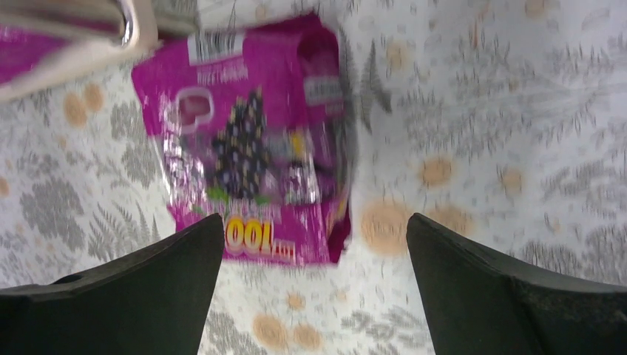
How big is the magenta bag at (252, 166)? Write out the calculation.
True size ~ 14.9 cm
Endpoints: (230, 32), (268, 261)
Size in the image = sqrt((268 - 230)**2 + (261 - 32)**2) = 232 px
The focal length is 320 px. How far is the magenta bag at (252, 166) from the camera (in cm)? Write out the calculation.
Depth = focal length * true size / size in the image = 320 * 14.9 / 232 = 20.6 cm
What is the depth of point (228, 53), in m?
0.19
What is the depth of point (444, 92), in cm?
20.2
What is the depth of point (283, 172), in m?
0.20
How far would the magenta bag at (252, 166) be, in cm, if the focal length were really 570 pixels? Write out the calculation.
Depth = focal length * true size / size in the image = 570 * 14.9 / 232 = 36.6 cm
